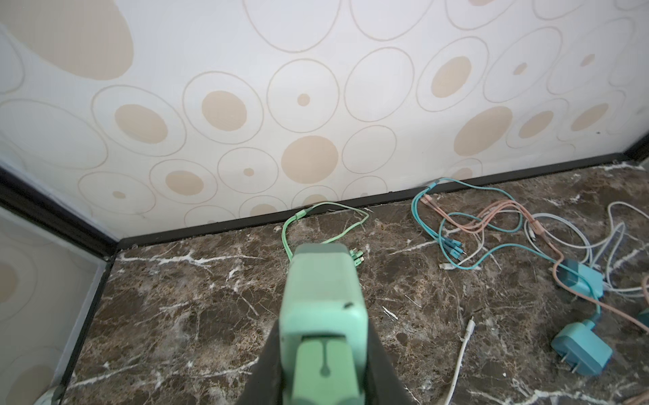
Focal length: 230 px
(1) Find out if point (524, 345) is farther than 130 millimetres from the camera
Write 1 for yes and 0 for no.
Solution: 1
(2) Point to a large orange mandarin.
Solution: This image doesn't seem to have a large orange mandarin in it.
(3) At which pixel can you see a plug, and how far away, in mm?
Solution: (323, 291), 67 millimetres
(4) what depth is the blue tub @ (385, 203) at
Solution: I can't tell, because I don't see any blue tub.
